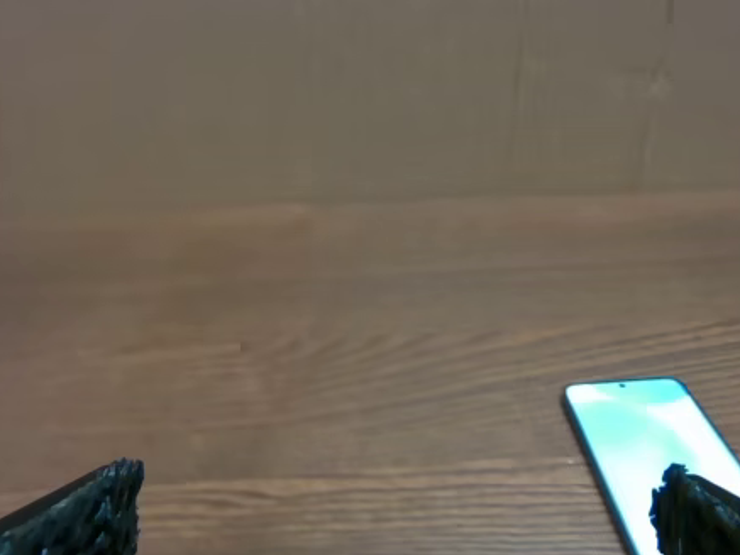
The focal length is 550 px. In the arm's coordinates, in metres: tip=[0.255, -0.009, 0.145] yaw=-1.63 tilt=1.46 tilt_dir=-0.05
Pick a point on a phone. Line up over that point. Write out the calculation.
Phone: pixel (646, 442)
Where the gripper would land: below the image
Error right in the image ≈ 0.130 m
Error up in the image ≈ 0.150 m
Image right, in the arm's axes = (cos(yaw), sin(yaw)) = (cos(-1.63), sin(-1.63)) = (-0.059, -0.998)
Image up, in the arm's axes = (-sin(yaw), cos(yaw)) = (0.998, -0.059)
Move = error right × image right + error up × image up = 0.130 × (-0.059, -0.998) + 0.150 × (0.998, -0.059) = (0.142, -0.139) m
Goal = tip + move = (0.255, -0.009) + (0.142, -0.139) = (0.397, -0.148) m
Distance to move = √(0.142² + (-0.139)²) = 0.199 m
Lined up before moving (within 0.02 m)? 0.199 ≥ 0.02, so no
